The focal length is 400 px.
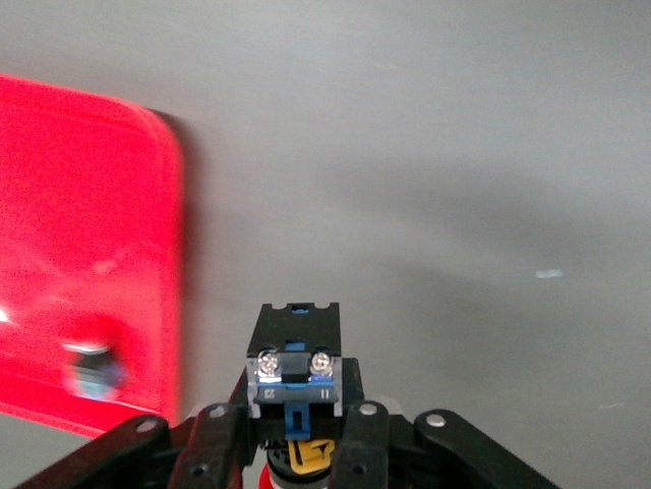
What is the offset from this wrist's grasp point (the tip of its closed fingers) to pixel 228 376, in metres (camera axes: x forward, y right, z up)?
(0.207, -0.084, -0.058)

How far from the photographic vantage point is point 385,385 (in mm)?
346

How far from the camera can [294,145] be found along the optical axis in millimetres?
279

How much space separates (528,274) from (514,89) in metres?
0.129

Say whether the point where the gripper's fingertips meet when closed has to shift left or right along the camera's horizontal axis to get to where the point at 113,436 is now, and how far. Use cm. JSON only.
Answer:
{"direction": "left", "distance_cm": 4.9}

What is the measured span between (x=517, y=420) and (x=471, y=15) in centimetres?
31.3

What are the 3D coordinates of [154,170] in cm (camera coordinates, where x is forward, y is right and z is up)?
(30.1, -13.4, 6.0)

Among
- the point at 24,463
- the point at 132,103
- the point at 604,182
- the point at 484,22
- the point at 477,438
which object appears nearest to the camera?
the point at 477,438

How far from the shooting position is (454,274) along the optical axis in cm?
29.6

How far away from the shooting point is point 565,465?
34.4 centimetres

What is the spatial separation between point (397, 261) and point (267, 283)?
4.24 inches

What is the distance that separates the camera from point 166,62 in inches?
10.67

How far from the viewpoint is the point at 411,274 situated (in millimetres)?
302

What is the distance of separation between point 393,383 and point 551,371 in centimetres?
12.7

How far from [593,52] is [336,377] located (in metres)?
0.245

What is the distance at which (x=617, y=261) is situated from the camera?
272 millimetres

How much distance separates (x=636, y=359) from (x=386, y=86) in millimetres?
275

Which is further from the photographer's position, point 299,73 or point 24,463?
point 24,463

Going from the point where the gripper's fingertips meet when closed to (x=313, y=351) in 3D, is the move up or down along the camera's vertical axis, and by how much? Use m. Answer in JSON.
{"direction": "up", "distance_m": 0.033}

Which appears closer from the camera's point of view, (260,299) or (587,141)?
(587,141)

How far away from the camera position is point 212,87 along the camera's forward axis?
10.73 inches

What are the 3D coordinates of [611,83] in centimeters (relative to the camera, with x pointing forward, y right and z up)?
(23.4, 16.9, 9.9)

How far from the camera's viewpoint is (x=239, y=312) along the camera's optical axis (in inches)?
13.41

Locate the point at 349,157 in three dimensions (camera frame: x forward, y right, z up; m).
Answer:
(0.276, 0.015, 0.064)

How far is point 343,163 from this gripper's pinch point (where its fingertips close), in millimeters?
169

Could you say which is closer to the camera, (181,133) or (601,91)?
(601,91)

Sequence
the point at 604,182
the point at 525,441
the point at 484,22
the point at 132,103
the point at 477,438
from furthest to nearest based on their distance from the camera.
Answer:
the point at 525,441
the point at 132,103
the point at 604,182
the point at 484,22
the point at 477,438
